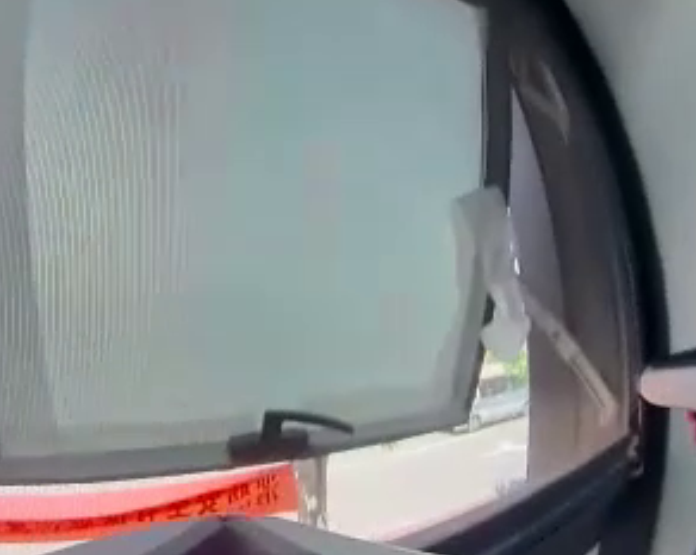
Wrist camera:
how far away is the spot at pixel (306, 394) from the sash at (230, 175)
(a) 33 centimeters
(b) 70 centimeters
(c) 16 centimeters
(a)
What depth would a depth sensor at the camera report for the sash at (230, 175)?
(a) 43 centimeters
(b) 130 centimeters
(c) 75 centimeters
(a)
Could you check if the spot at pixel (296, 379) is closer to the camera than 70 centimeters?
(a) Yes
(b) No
(a)
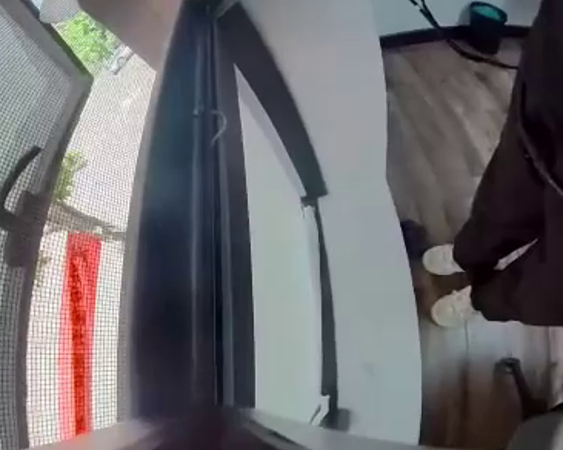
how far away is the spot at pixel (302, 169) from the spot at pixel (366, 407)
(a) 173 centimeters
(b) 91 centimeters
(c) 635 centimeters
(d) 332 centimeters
(b)
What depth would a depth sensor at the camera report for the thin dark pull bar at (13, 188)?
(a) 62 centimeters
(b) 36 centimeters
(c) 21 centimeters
(c)
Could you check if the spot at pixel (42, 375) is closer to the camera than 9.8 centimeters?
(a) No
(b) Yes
(a)
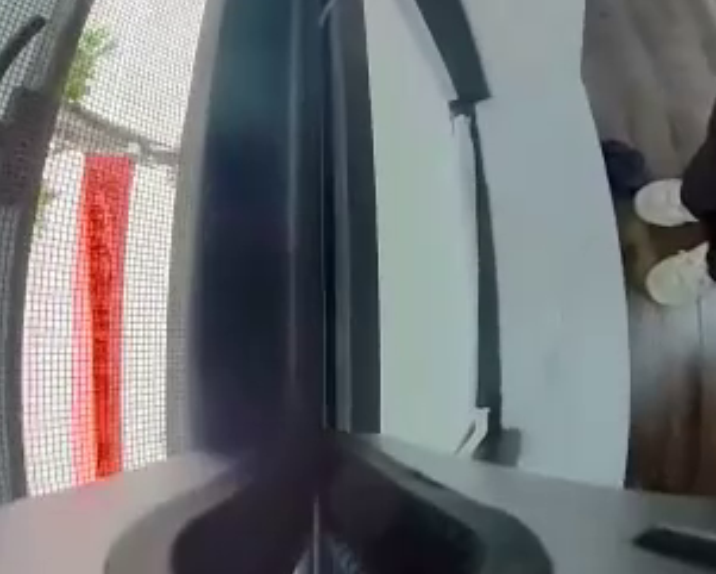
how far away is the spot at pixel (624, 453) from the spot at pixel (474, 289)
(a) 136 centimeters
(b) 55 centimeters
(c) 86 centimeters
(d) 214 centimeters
(b)
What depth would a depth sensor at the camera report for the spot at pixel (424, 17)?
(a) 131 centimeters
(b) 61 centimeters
(b)
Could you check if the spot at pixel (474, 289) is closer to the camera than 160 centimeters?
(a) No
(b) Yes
(b)
